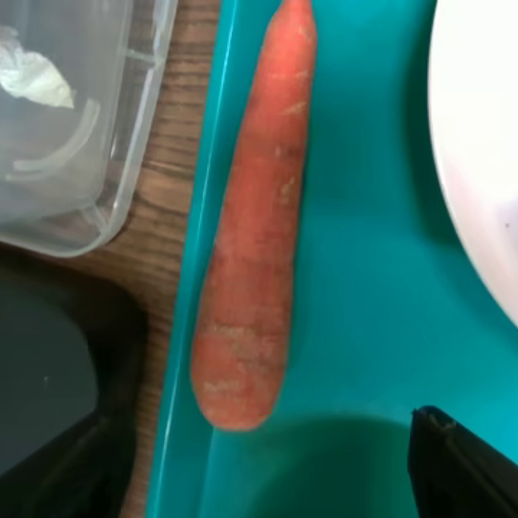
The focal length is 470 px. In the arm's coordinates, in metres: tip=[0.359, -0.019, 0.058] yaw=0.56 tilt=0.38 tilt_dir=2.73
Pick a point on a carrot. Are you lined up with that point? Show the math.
Carrot: at (245, 310)
Spot straight below the gripper: (311, 338)
Offset right in the image ~ -0.016 m
Offset up in the image ~ 0.015 m
Image right, in the arm's axes = (cos(yaw), sin(yaw)) = (cos(0.56), sin(0.56)) = (0.847, 0.531)
Image up, in the arm's axes = (-sin(yaw), cos(yaw)) = (-0.531, 0.847)
Move = offset right * image right + offset up * image up = -0.016 * (0.847, 0.531) + 0.015 * (-0.531, 0.847) = (-0.022, 0.004) m
Goal = tip + move = (0.359, -0.019) + (-0.022, 0.004) = (0.337, -0.015) m
Length of the move = sqrt((-0.022)**2 + 0.004**2) = 0.022 m
Lined up (within 0.02 m)? 0.022 >= 0.02, so no
